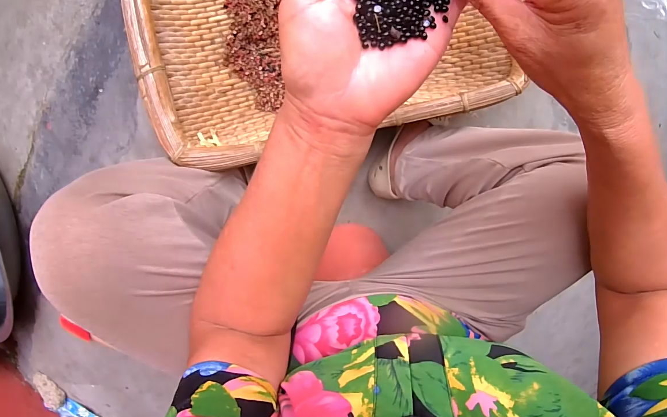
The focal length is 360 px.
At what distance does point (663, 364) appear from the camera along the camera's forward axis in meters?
0.14

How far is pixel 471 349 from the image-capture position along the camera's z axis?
24.4 cm

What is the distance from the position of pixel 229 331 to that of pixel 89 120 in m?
0.55

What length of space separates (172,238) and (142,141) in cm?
40.8

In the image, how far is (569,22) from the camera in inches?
4.14

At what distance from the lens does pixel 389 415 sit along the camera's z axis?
0.19m

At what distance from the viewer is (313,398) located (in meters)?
0.20

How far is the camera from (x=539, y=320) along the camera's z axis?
2.907 ft

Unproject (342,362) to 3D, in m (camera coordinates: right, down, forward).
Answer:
(0.004, 0.116, 0.253)

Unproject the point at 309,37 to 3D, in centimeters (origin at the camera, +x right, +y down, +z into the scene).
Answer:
(-1.3, -7.7, 15.0)

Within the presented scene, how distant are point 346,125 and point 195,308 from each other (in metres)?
0.19

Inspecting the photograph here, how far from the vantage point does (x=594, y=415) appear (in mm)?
152

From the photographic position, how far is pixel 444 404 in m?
0.19

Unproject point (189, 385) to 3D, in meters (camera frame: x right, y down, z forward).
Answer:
(-0.100, 0.118, 0.204)

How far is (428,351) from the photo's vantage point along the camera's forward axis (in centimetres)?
24.3

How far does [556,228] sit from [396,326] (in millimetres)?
175
